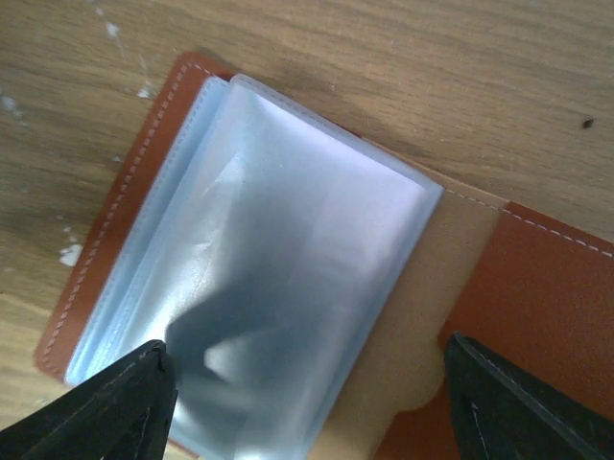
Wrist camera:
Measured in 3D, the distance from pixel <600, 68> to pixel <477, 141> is 4 cm.
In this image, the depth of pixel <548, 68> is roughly 11 cm.
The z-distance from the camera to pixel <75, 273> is 11 cm.
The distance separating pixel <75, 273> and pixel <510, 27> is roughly 15 cm.
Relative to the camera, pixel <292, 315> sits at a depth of 10 cm.
